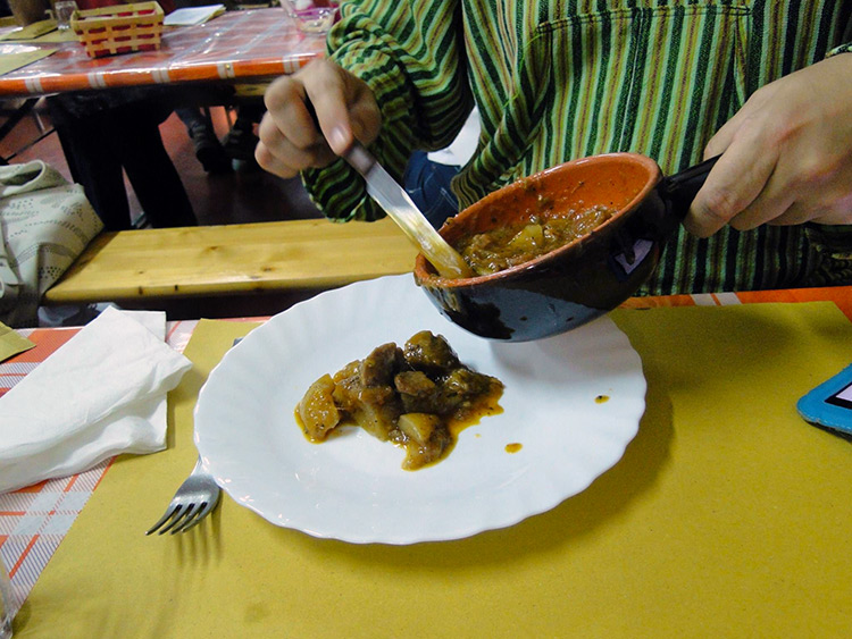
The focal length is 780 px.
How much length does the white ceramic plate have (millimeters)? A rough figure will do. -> approximately 252 mm
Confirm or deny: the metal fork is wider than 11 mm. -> yes
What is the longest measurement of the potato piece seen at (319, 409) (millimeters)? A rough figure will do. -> approximately 39 mm
